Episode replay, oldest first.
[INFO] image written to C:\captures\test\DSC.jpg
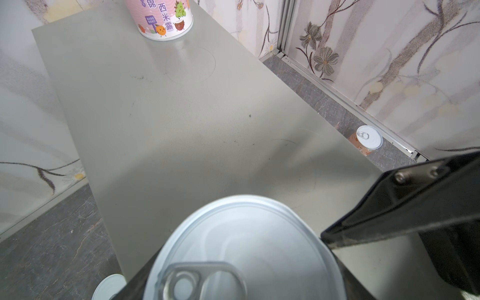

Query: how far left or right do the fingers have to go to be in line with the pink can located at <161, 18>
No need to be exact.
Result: 0.10 metres to the left
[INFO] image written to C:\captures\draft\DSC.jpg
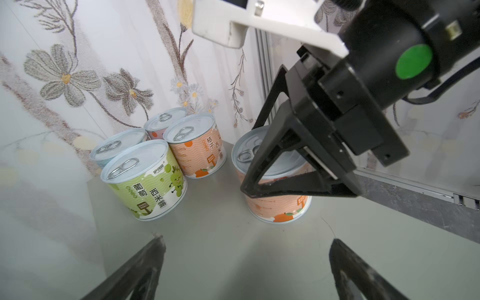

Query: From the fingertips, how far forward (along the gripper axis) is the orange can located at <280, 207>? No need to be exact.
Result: approx. 0.05 metres
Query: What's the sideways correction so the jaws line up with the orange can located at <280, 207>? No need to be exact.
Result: 0.03 metres to the right
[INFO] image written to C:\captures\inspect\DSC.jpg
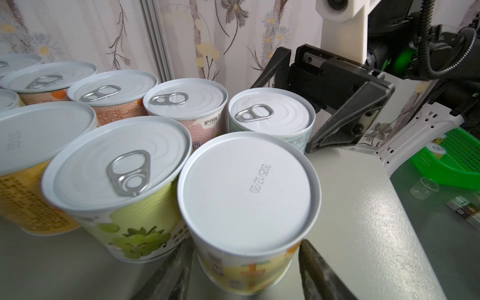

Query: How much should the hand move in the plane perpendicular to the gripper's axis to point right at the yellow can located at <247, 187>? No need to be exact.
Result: 0.00 metres to the right and 0.03 metres up
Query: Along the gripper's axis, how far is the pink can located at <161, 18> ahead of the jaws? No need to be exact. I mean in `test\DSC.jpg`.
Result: approx. 0.18 metres
